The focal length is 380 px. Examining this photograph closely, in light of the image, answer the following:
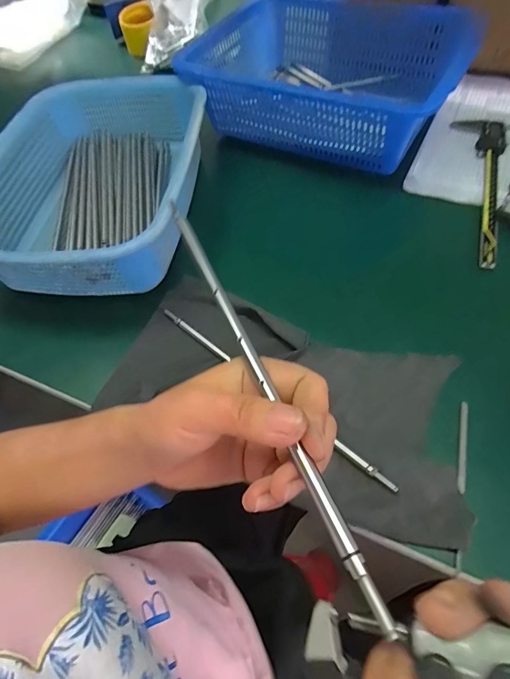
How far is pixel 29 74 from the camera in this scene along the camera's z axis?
791mm

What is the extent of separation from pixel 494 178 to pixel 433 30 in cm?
24.0

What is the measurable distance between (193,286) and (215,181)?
0.21m

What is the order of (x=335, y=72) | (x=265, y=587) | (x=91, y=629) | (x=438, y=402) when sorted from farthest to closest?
(x=335, y=72)
(x=265, y=587)
(x=438, y=402)
(x=91, y=629)

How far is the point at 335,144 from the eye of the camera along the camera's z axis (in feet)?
1.65

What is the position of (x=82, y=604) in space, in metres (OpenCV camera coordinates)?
(-0.088, 0.135, 0.194)

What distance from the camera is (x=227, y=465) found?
8.49 inches

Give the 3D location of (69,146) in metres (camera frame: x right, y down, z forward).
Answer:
(-0.266, -0.275, 0.561)

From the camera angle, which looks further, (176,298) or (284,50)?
(284,50)

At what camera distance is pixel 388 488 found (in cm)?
29.5

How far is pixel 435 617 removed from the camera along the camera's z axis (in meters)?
0.13

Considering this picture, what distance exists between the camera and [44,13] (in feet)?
2.69

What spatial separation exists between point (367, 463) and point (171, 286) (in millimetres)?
280

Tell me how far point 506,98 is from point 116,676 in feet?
2.53

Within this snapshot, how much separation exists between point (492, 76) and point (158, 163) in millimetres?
525

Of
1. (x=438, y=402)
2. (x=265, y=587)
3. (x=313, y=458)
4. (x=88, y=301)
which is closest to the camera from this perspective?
(x=313, y=458)

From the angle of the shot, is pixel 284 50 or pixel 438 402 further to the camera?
pixel 284 50

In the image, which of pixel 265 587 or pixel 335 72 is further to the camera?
pixel 335 72

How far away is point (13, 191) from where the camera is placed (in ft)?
1.61

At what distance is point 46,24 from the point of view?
0.84m

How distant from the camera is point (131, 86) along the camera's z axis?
0.53 meters

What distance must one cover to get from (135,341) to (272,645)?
12.82 inches

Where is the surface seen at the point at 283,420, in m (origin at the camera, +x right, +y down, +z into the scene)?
(0.012, 0.035, 0.162)
